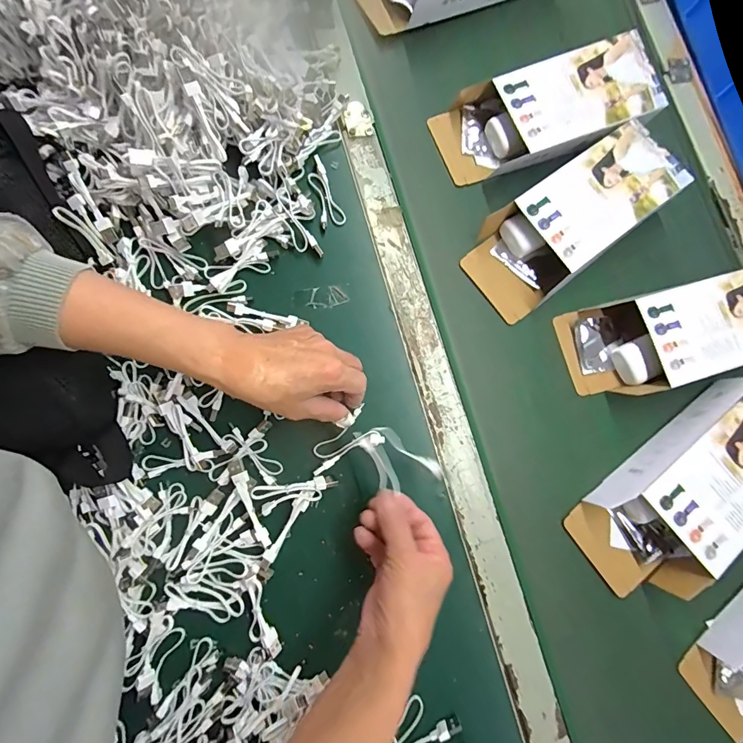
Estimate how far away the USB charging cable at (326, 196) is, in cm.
44.8
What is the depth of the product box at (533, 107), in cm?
48.1
